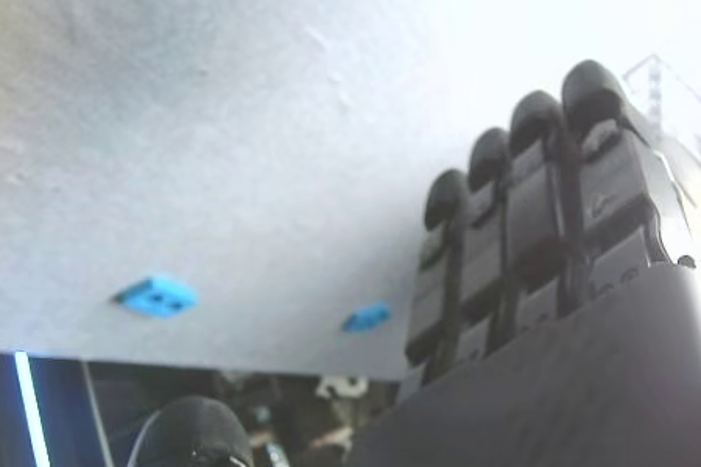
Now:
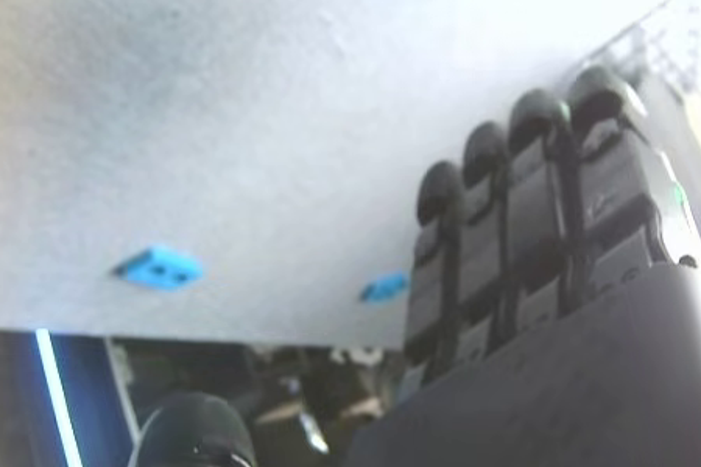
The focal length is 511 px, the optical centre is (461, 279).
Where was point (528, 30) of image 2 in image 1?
[513, 90]
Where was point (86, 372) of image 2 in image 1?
[63, 397]
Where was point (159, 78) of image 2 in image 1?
[181, 127]
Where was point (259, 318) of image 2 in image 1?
[244, 345]
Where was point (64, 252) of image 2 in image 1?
[70, 281]
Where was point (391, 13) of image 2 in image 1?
[393, 74]
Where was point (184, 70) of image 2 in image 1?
[205, 120]
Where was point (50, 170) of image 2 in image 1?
[70, 205]
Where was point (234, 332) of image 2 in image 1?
[219, 359]
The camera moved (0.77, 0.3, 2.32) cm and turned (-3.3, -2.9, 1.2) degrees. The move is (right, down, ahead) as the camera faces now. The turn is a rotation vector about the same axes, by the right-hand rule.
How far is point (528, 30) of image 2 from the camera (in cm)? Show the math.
Same point in image 1: (513, 90)
Lens distortion: small
Corrected for the turn = (513, 90) rotated by (3.3, 2.9, -1.2) degrees = (536, 53)
Shift in y = 53 − 30 = 23 px
Pixels from centre = 53 − 279 = -226 px
Depth = (focal length × move down − pixels from centre × move ahead) / shift = (511 × 0.3 − (-226) × 2.32) / 23 = (153.3 − (-524.32)) / 23 = 677.62 / 23 = 29.5 cm
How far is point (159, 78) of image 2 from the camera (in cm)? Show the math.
Same point in image 1: (181, 127)
Lens distortion: small
Corrected for the turn = (181, 127) rotated by (3.3, 2.9, -1.2) degrees = (206, 104)
Shift in x = 206 − 159 = 47 px
Pixels from centre = 206 − 461 = -255 px
Depth = (focal length × move right − pixels from centre × move ahead) / shift = (511 × 0.77 − (-255) × 2.32) / 47 = (393.47 − (-591.6)) / 47 = 985.07 / 47 = 21.0 cm
